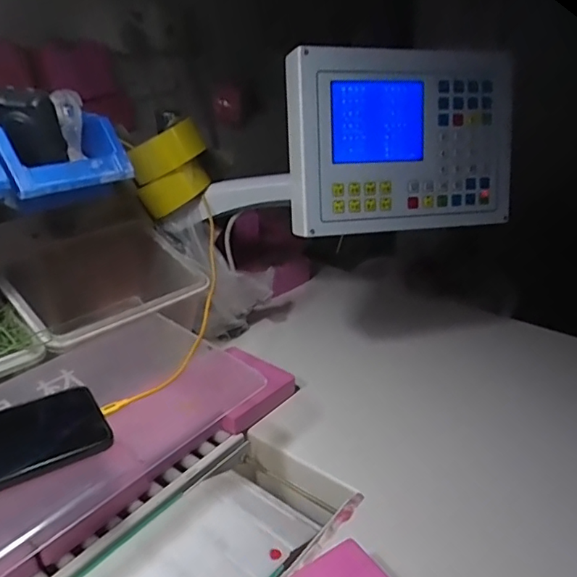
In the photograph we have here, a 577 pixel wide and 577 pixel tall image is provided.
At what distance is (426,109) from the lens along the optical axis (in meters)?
0.55

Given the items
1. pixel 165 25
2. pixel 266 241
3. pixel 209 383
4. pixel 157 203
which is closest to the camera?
pixel 209 383

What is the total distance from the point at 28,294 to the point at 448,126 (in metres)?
0.54

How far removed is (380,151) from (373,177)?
0.090ft

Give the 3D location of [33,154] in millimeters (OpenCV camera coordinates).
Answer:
(-231, -121, 488)

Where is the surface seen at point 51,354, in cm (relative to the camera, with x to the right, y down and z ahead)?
(-22.6, 6.3, 51.2)

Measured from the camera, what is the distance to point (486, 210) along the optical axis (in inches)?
23.38

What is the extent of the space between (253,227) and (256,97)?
32.0cm

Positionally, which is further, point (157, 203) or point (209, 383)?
point (157, 203)

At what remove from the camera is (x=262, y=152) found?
1103mm

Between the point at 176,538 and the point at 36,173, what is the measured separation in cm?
33.8

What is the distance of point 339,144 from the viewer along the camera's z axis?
535mm

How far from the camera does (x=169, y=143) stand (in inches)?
25.74

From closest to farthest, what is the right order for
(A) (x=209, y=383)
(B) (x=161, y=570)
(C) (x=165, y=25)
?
(B) (x=161, y=570) → (A) (x=209, y=383) → (C) (x=165, y=25)

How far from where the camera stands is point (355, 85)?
0.52 metres

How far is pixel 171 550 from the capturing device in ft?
1.42

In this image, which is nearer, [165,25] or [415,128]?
[415,128]

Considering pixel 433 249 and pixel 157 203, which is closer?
pixel 157 203

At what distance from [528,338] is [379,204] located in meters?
0.36

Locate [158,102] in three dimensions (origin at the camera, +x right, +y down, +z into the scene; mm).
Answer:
(-254, -363, 1049)

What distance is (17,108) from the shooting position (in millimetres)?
457

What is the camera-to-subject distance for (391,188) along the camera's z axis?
1.828ft

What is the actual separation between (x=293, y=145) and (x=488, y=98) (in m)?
0.21
